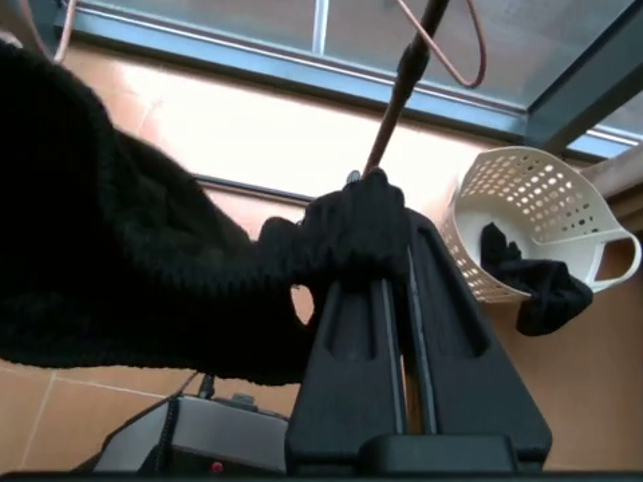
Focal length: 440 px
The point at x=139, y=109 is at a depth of 134.2 centimeters.
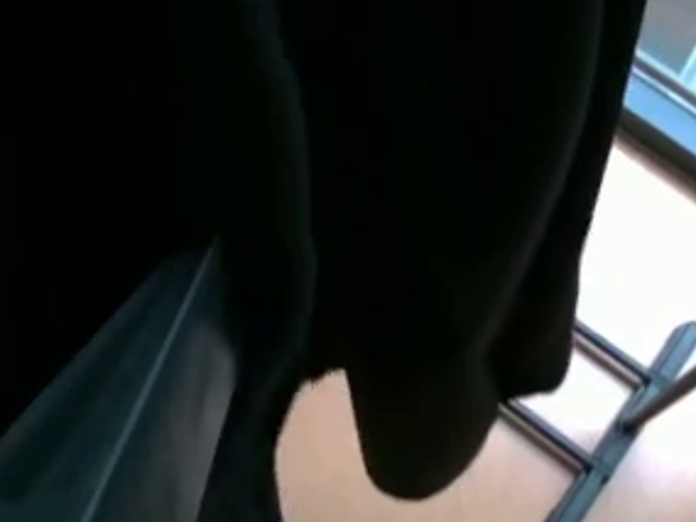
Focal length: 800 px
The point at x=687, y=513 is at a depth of 108.0 centimeters.
